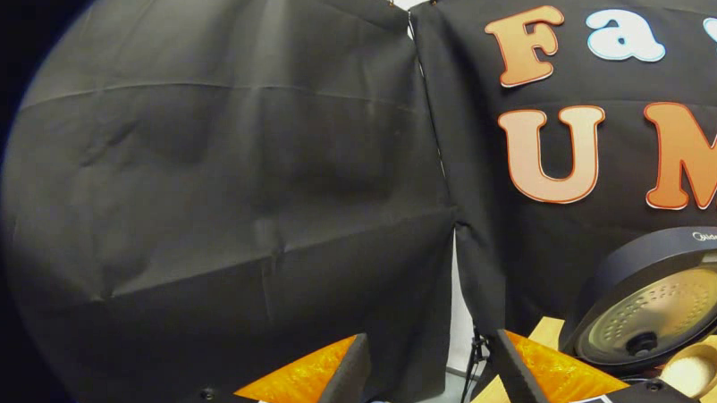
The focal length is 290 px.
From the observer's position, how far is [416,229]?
0.86 meters

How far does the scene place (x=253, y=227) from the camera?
53.4cm

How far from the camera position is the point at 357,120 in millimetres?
768

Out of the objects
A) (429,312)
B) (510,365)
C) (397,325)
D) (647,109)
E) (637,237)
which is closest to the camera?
(510,365)

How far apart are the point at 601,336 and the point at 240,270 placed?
1.881 feet

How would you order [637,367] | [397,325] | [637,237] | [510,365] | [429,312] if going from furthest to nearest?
1. [429,312]
2. [397,325]
3. [637,237]
4. [637,367]
5. [510,365]

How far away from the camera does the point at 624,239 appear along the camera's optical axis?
508mm

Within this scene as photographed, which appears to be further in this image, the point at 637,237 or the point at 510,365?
the point at 637,237

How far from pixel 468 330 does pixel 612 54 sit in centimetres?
131.7

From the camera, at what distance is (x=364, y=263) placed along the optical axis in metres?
0.72

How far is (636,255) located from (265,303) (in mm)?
593

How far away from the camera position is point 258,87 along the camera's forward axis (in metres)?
0.57

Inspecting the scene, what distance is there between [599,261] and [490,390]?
0.53m

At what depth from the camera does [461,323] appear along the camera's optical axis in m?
1.09

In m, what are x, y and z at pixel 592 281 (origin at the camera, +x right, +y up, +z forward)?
(0.210, -0.083, 0.187)

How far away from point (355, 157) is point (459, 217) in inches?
20.02

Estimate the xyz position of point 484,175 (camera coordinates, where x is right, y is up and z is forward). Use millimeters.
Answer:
(442, 110, 943)

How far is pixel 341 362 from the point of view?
110 millimetres

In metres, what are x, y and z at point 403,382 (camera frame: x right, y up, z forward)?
(0.151, -0.913, 1.032)

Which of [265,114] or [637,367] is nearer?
[637,367]

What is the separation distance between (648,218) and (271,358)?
1003 mm

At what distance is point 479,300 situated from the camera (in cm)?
99.3

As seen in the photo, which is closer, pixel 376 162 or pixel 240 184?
pixel 240 184
